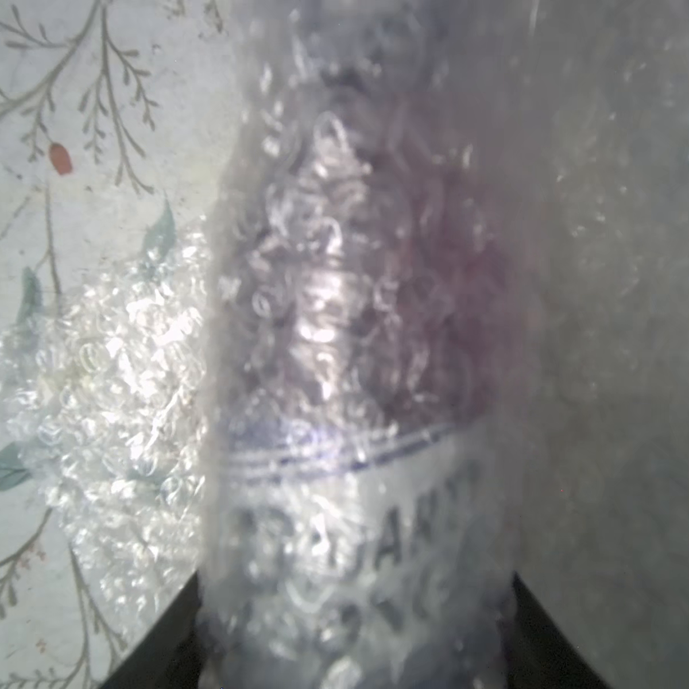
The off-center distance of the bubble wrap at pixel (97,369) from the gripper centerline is 74 mm left.
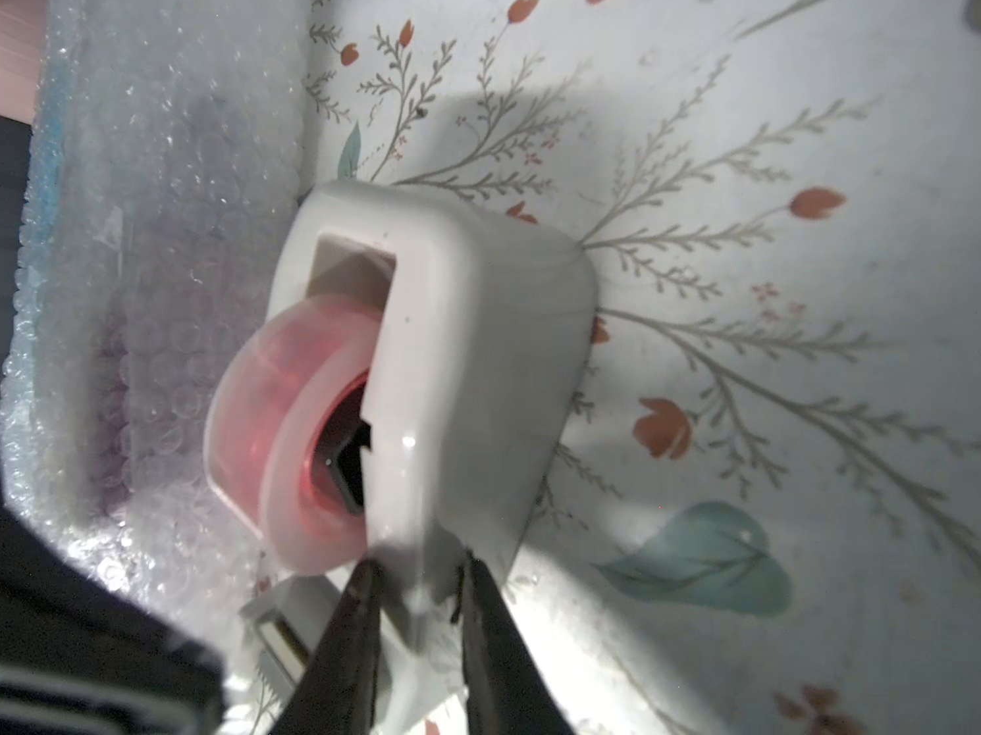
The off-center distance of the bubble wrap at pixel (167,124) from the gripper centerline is 82 mm left.
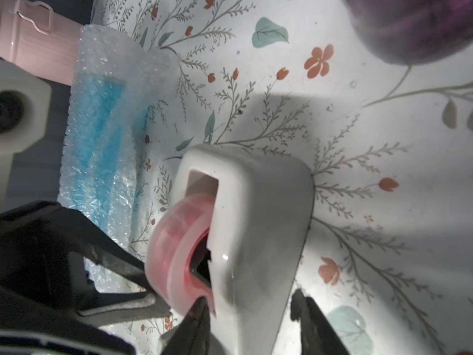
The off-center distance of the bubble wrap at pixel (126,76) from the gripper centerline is 125 mm left.
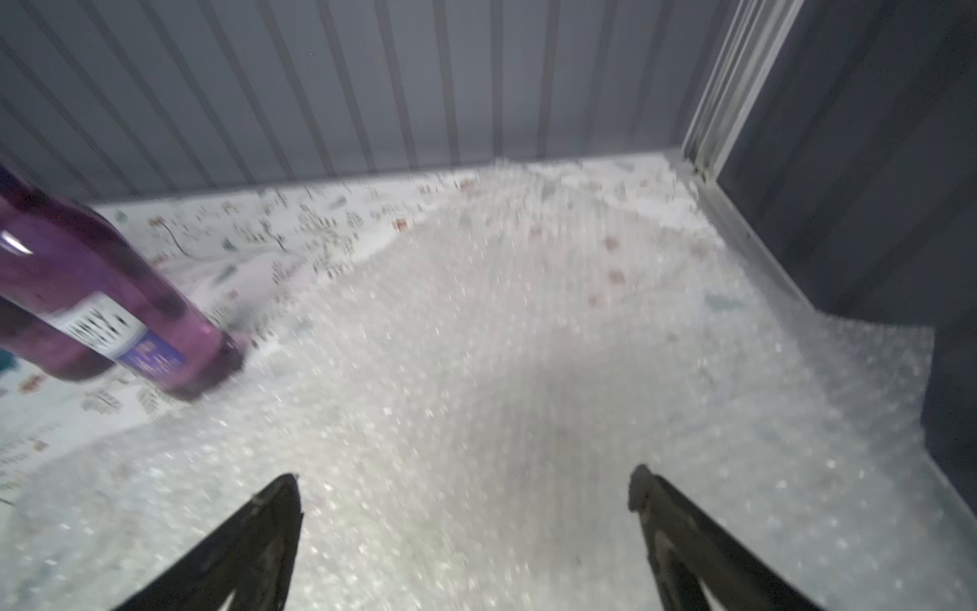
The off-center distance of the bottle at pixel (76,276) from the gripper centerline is 197 mm left.
